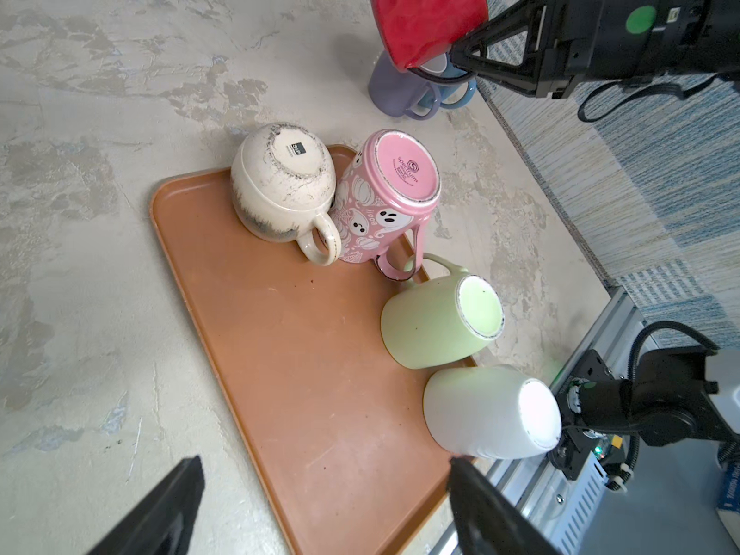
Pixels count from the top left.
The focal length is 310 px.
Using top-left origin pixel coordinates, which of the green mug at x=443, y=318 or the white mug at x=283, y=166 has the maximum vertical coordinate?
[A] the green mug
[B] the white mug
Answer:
A
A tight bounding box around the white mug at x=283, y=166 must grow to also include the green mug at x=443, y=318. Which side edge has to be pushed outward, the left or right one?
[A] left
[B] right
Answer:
B
